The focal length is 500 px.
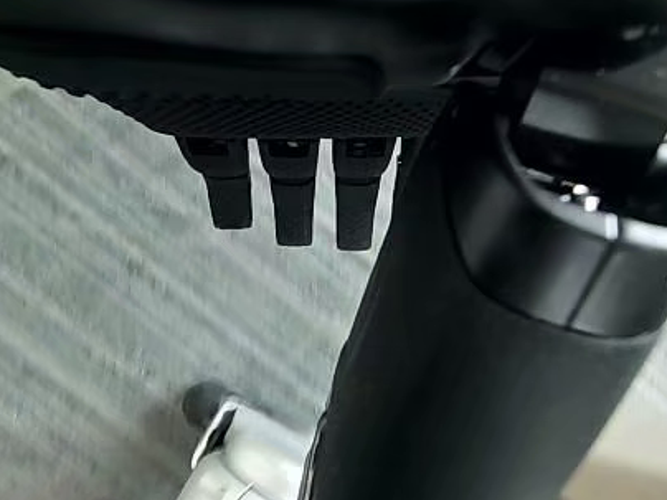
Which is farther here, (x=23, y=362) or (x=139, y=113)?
(x=23, y=362)

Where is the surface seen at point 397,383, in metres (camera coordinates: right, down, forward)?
(0.009, 0.019, 0.071)

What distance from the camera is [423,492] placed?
73 millimetres

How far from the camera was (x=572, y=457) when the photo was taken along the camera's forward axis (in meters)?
0.067

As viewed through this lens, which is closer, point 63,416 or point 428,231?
point 428,231

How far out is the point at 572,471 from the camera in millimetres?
69

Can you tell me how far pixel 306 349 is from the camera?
2.050ft

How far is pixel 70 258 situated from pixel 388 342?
1.953ft

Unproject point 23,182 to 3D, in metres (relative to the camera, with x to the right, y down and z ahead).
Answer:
(-0.355, -0.078, 0.573)

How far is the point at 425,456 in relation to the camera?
70 millimetres

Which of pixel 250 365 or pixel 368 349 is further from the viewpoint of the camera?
pixel 250 365

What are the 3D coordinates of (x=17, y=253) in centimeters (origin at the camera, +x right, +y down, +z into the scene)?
(-35.7, 0.3, 56.9)

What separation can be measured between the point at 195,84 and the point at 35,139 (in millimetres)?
621

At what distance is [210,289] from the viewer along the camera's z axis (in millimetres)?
607

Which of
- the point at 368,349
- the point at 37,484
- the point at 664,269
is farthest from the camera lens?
the point at 37,484

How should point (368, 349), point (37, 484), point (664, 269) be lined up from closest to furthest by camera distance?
1. point (664, 269)
2. point (368, 349)
3. point (37, 484)

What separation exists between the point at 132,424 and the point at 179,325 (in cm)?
11.8

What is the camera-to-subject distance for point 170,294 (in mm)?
598

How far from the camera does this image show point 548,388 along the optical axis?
6.1 centimetres

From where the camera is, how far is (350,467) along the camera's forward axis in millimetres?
80

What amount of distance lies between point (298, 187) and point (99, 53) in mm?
102

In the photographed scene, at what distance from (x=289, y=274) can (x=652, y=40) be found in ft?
1.925

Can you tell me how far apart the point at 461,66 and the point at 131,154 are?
60.9cm
